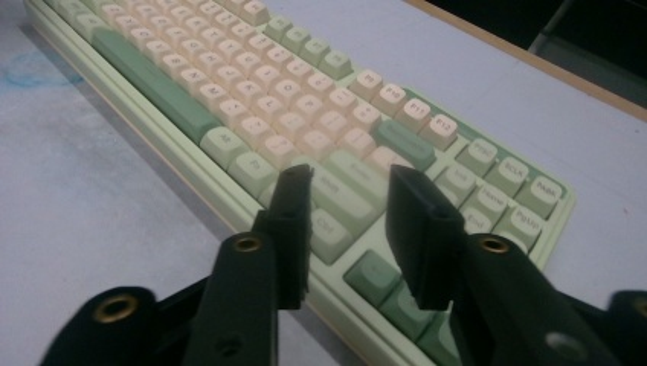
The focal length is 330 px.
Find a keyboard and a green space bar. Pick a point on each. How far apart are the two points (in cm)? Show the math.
Keyboard: pixel (251, 102), depth ≈ 19.6 cm
Green space bar: pixel (191, 118), depth ≈ 17.7 cm
Offset across the image ≈ 3.0 cm
Depth offset = 19.6 - 17.7 = 1.9 cm
Straight-line distance = sqrt(offset across the image^2 + depth offset^2) = sqrt(3.0^2 + 1.9^2) = 3.6 cm
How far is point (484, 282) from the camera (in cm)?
6.3
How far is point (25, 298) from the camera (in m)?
0.133
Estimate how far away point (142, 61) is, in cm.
20.2
